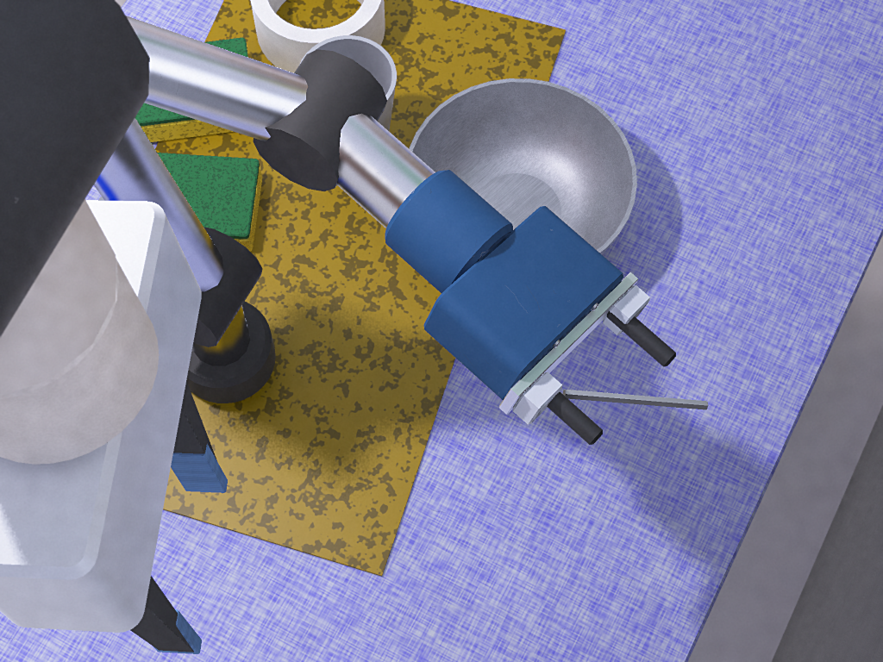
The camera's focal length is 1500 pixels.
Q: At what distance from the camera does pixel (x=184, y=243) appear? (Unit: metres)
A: About 0.880 m.
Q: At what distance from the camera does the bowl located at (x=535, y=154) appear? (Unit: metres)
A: About 1.109 m.
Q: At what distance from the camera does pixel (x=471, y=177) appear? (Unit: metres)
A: About 1.103 m.
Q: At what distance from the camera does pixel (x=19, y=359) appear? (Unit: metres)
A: About 0.393 m.
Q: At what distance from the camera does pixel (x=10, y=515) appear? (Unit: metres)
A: About 0.442 m.
